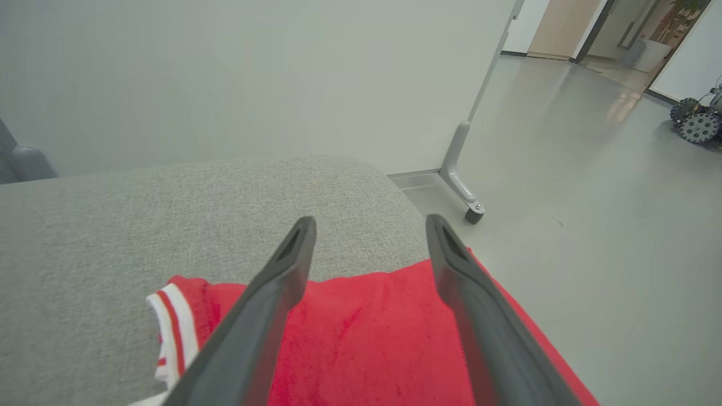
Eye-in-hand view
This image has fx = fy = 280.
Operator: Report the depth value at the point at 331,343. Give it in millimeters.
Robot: Approximately 151 millimeters
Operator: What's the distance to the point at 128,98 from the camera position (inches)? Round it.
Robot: Approximately 18 inches
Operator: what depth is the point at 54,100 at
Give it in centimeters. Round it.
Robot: Approximately 42 centimeters
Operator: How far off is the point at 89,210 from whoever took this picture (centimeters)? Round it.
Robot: Approximately 23 centimeters
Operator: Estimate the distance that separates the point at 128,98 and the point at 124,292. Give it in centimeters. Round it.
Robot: Approximately 45 centimeters
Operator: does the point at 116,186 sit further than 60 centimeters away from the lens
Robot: No
